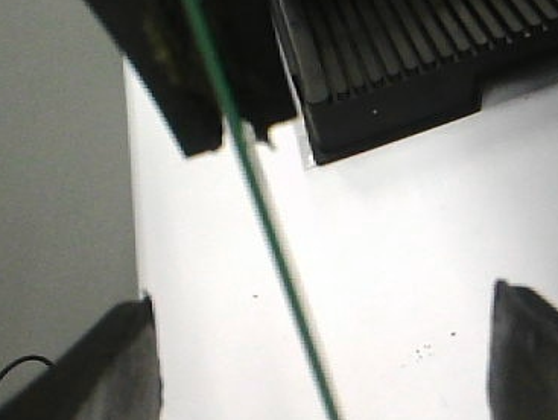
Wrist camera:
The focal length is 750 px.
[request] What depth would a depth sensor at the camera report for the surface at (187, 288)?
A: 14.9 in B: 7.5 in
[reply] A
[request] Give me the direct distance from the surface at (187, 288) to the surface at (32, 329).
A: 39.9 in B: 239.7 in C: 72.6 in D: 131.9 in
[reply] A
[request] how far away is the surface at (268, 260) from the camera in this shot
A: 6.7 in B: 14.7 in
[reply] B
[request] Guess how far the surface at (190, 317) is from the lens.
A: 22.0 in B: 9.5 in C: 14.4 in
[reply] C
